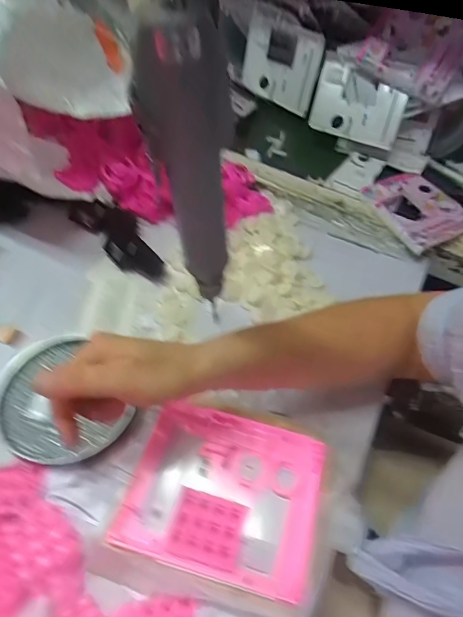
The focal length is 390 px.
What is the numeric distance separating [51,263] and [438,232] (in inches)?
21.42

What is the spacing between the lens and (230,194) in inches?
22.78

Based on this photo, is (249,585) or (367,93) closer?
(249,585)

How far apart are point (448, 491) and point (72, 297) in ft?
1.541

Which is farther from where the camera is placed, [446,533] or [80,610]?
[80,610]

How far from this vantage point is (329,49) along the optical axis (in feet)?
2.102

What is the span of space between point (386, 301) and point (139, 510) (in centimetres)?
29.8

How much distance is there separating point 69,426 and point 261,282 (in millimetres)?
305

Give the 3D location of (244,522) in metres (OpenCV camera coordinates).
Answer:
(0.012, 0.188, 0.332)

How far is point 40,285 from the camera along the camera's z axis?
53.3 cm

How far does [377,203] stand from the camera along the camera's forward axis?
0.587 m

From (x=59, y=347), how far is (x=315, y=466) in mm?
303

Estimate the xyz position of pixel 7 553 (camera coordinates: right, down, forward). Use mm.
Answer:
(-180, 198, 312)

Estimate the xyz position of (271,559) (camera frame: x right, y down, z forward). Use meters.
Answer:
(0.034, 0.213, 0.318)

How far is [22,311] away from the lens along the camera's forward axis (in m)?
0.518

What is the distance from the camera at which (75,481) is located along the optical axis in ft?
1.221

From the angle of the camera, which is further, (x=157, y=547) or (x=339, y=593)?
(x=339, y=593)

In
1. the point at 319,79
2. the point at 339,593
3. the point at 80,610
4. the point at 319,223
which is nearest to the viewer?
the point at 80,610

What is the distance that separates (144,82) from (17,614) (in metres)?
0.367

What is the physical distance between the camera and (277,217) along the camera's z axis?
0.590 meters

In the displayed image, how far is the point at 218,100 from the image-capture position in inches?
8.01

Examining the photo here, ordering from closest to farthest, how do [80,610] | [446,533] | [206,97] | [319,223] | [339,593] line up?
[206,97]
[446,533]
[80,610]
[339,593]
[319,223]

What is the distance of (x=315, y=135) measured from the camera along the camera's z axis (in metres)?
0.702
